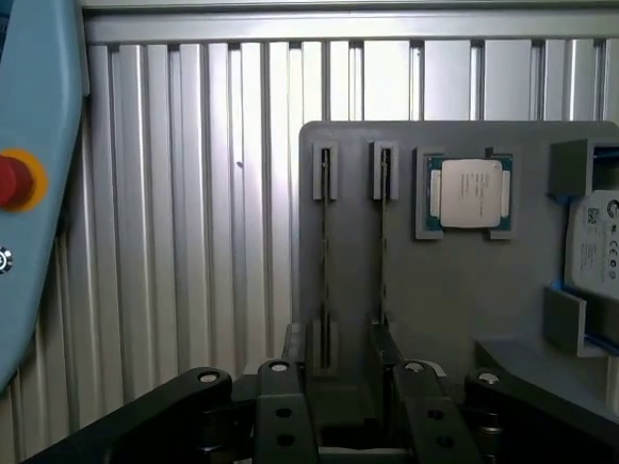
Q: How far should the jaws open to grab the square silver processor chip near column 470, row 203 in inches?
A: about 1.7 inches
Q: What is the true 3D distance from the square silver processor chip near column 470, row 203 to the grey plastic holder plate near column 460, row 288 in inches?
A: about 2.3 inches
